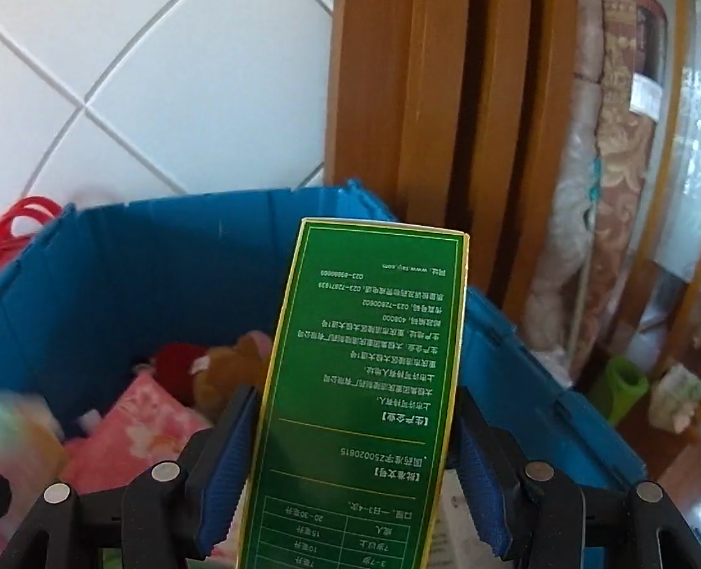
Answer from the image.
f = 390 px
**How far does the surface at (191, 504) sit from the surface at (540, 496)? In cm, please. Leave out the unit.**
7

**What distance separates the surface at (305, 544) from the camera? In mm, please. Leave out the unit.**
88

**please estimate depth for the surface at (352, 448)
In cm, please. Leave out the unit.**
10

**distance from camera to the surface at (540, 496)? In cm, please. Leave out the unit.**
6

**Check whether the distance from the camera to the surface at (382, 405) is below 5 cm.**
nope

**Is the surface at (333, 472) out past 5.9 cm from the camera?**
yep

